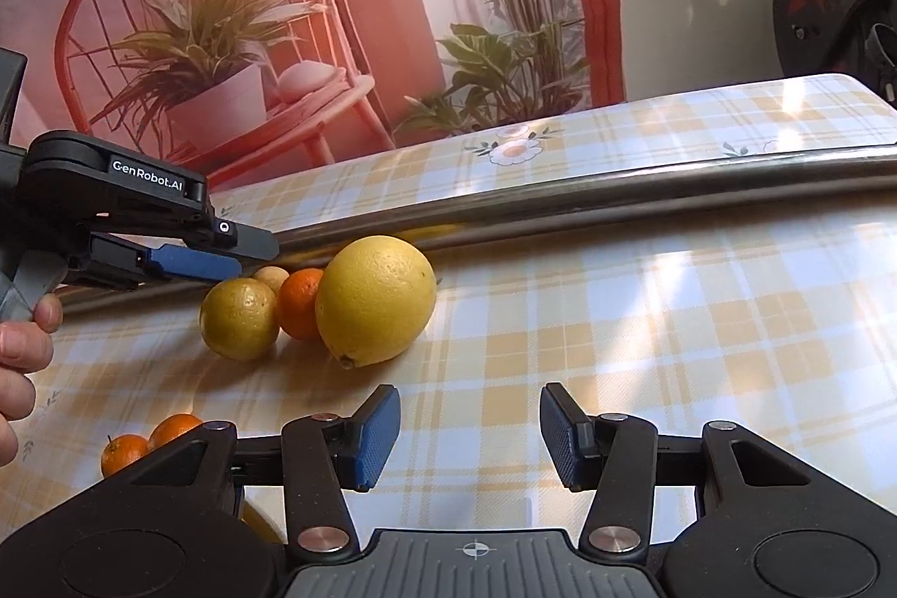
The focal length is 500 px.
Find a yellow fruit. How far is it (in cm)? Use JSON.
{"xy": [376, 295], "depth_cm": 20.9}
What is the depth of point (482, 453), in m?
0.191
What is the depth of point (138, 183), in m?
0.156
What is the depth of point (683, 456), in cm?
8.6
